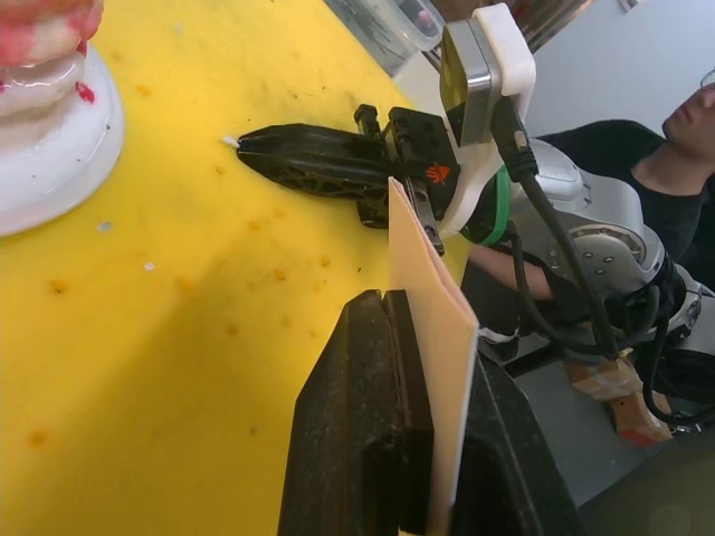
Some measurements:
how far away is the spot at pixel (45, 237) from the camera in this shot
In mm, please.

Roughly 124 millimeters.

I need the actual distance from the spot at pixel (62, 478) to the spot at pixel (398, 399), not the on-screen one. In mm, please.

I'd say 88 millimeters.

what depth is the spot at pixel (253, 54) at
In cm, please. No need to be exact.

It's about 25 centimeters away.

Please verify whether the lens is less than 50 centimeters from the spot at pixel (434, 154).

yes

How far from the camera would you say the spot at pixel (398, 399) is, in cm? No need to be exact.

The camera is 6 centimeters from the spot at pixel (398, 399).

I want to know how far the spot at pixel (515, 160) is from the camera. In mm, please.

The camera is 168 millimeters from the spot at pixel (515, 160).

